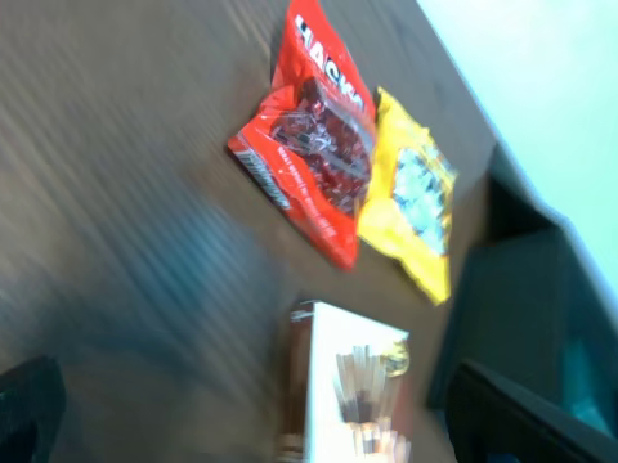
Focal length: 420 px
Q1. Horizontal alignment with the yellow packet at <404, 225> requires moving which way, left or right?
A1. right

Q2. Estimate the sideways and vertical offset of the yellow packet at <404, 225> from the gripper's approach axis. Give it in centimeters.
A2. right: 10.7 and down: 5.1

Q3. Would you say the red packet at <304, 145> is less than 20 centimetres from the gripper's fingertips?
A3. Yes

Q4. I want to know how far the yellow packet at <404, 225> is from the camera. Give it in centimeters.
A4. 28.9

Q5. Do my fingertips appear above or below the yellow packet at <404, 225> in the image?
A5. Below

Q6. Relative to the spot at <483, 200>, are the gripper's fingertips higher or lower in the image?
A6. Lower

